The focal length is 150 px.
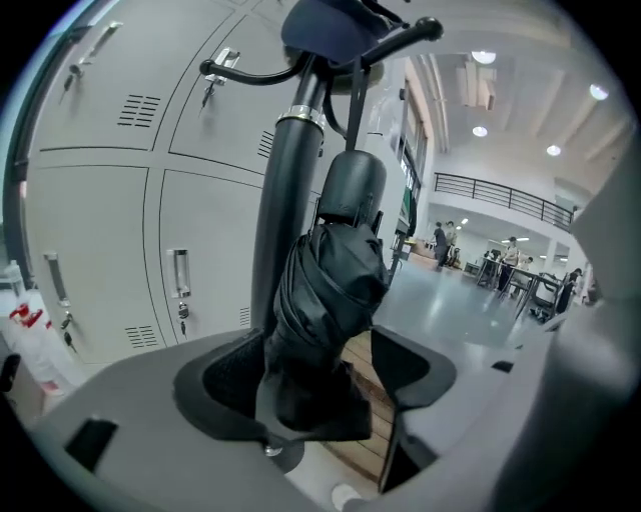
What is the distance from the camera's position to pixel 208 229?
10.39 inches

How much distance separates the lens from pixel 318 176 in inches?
16.75

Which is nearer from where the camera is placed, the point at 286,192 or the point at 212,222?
the point at 286,192

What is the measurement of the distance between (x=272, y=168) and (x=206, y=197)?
0.215 metres

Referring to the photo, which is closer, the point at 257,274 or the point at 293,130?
the point at 293,130

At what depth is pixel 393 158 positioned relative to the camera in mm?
631

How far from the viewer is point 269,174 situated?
0.413 feet

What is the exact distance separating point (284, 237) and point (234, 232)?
0.753ft

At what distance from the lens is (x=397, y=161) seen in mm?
670

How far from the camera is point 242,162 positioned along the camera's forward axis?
0.269 meters

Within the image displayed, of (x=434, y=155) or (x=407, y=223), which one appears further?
(x=434, y=155)

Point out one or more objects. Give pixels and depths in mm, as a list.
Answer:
- coat rack (284,199): 130 mm
- umbrella (326,291): 70 mm

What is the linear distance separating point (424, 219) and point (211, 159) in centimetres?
559.8

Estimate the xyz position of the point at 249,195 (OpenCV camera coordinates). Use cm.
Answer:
(-15.5, -13.1, 30.5)

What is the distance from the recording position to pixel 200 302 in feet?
0.930

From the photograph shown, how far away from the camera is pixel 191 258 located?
0.828 feet

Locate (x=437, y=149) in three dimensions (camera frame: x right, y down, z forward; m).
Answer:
(4.124, -3.721, 3.886)
